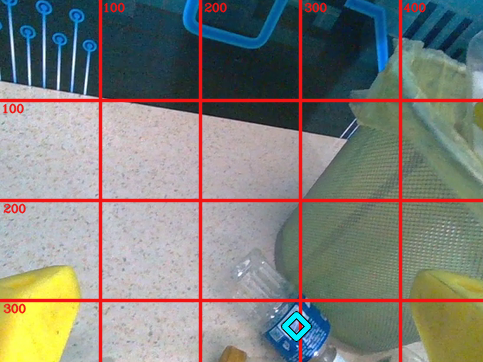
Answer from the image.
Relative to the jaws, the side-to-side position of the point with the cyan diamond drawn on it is two inches right.
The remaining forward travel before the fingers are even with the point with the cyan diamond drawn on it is six inches.
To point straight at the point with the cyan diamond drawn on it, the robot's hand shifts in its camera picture down.
